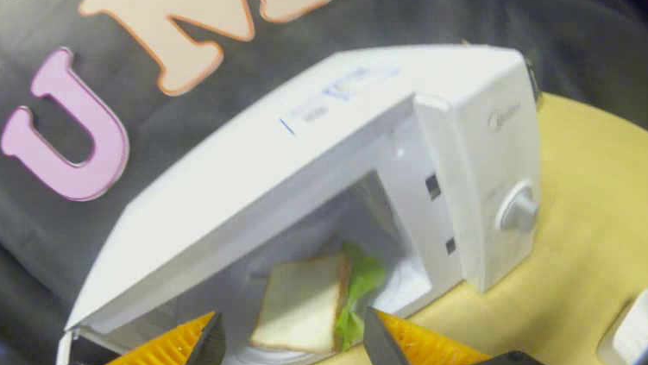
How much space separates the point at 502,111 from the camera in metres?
0.136

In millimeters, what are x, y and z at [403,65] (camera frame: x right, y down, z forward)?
(67, -108, 199)

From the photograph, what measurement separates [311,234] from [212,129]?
0.814 feet

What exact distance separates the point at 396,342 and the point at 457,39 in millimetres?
664

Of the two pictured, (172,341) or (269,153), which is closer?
(172,341)

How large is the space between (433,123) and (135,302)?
22.4 centimetres

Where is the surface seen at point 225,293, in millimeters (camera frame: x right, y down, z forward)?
(-137, 180, 346)

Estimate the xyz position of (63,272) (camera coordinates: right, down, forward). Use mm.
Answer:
(-490, 186, 315)

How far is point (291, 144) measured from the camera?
17.1 centimetres

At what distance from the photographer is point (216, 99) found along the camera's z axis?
396mm

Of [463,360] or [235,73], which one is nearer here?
[463,360]

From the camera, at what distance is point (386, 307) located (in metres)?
0.257

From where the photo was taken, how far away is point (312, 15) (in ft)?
1.246

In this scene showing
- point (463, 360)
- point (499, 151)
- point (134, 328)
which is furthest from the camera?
point (134, 328)

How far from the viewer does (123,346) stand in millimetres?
151

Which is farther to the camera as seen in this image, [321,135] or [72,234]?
[72,234]

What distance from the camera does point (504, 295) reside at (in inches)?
9.43

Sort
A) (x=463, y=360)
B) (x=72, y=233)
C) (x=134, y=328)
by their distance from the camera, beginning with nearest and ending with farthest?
(x=463, y=360), (x=134, y=328), (x=72, y=233)

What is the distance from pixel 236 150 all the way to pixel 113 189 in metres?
0.318

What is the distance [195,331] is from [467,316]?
0.279 meters

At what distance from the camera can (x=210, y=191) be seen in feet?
0.598

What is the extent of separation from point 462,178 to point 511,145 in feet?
0.156

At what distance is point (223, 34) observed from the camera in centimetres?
34.8
